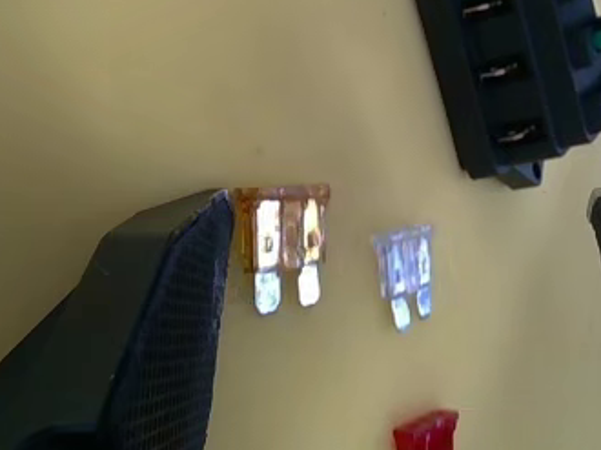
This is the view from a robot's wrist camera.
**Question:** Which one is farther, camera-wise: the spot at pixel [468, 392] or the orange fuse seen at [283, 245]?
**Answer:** The spot at pixel [468, 392].

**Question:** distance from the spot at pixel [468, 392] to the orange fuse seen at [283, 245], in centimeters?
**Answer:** About 7 centimetres.

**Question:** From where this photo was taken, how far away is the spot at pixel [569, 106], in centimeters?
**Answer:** About 16 centimetres.

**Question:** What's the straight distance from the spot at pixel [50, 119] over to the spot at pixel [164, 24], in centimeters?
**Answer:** About 2 centimetres.

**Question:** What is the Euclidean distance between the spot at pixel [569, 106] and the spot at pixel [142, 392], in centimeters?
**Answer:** About 13 centimetres.

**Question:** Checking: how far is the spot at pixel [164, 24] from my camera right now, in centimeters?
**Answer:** About 10 centimetres.

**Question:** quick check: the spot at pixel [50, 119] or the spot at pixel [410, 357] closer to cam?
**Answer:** The spot at pixel [50, 119].

